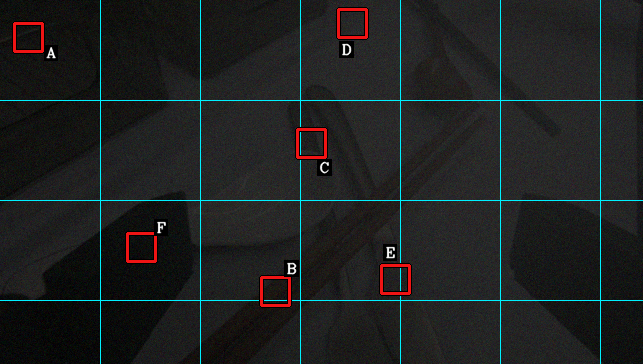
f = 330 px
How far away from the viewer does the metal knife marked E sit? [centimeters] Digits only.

14.3

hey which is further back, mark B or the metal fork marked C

metal fork marked C

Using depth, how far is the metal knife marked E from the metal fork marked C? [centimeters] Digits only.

8.5

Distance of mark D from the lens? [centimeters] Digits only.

28.9

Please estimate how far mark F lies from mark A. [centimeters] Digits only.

11.4

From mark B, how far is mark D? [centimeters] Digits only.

24.9

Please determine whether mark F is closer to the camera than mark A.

Yes.

